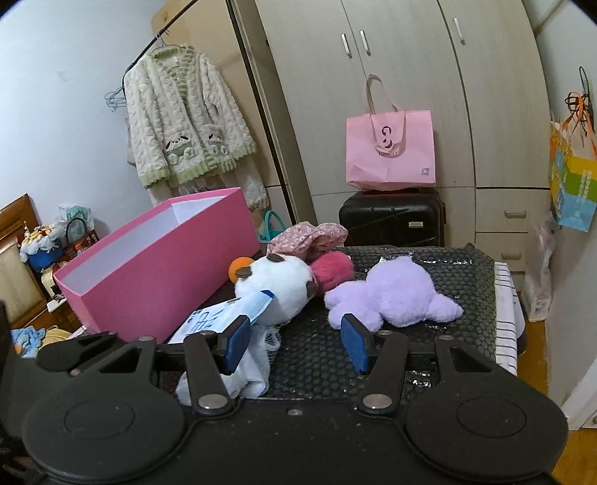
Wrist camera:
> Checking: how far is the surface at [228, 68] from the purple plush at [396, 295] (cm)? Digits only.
140.4
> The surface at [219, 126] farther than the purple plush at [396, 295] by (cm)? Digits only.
93.2
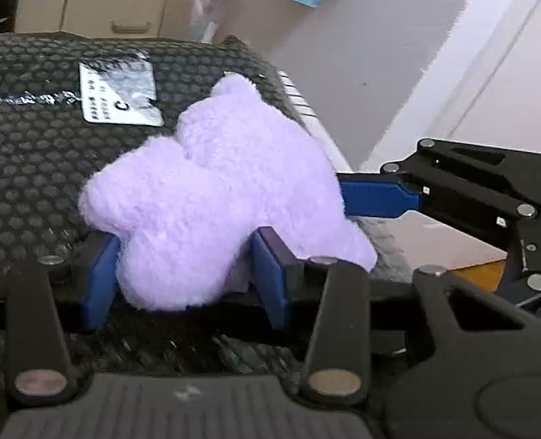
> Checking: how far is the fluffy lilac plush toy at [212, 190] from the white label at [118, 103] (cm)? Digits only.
10.9
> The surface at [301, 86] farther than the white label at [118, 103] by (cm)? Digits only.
65.8
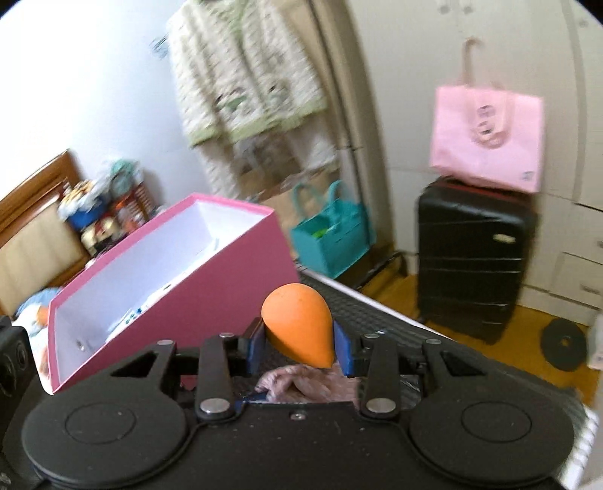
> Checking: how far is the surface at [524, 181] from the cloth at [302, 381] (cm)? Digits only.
69.8
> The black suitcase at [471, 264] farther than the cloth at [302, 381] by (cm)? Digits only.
51.2
